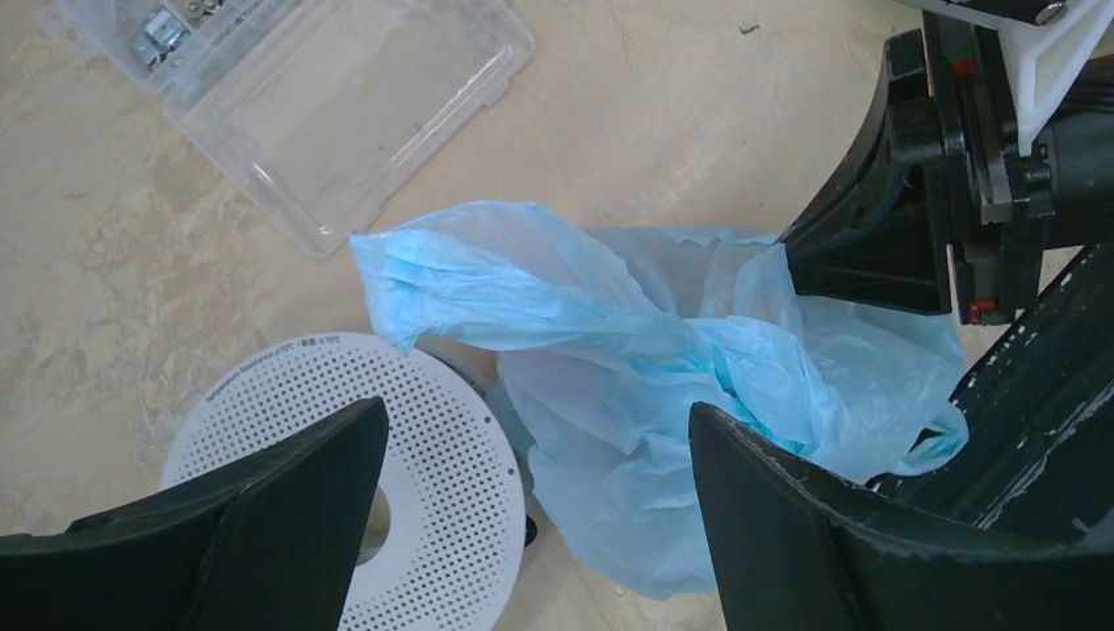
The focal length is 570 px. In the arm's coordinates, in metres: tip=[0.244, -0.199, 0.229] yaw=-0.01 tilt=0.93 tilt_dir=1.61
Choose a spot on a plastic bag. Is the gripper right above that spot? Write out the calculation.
Plastic bag: pixel (644, 321)
Where the gripper would land: (557, 395)
Offset right in the image ~ 0.034 m
Offset up in the image ~ 0.029 m
Image right, in the arm's axes = (cos(yaw), sin(yaw)) = (cos(-0.01), sin(-0.01)) = (1.000, -0.010)
Image up, in the arm's axes = (-sin(yaw), cos(yaw)) = (0.010, 1.000)
Move = offset right * image right + offset up * image up = 0.034 * (1.000, -0.010) + 0.029 * (0.010, 1.000) = (0.034, 0.029) m
New position = tip + move = (0.244, -0.199) + (0.034, 0.029) = (0.278, -0.170) m
Length of the move = sqrt(0.034**2 + 0.029**2) = 0.045 m
Lined up (within 0.02 m)? 0.045 >= 0.02, so no
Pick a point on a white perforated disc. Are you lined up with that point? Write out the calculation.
White perforated disc: pixel (435, 584)
Where the gripper would land: (557, 395)
Offset right in the image ~ -0.068 m
Offset up in the image ~ -0.102 m
Image right, in the arm's axes = (cos(yaw), sin(yaw)) = (cos(-0.01), sin(-0.01)) = (1.000, -0.010)
Image up, in the arm's axes = (-sin(yaw), cos(yaw)) = (0.010, 1.000)
Move = offset right * image right + offset up * image up = -0.068 * (1.000, -0.010) + (-0.102) * (0.010, 1.000) = (-0.069, -0.101) m
New position = tip + move = (0.244, -0.199) + (-0.069, -0.101) = (0.175, -0.300) m
Length of the move = sqrt((-0.069)**2 + (-0.101)**2) = 0.122 m
Lined up (within 0.02 m)? 0.122 >= 0.02, so no
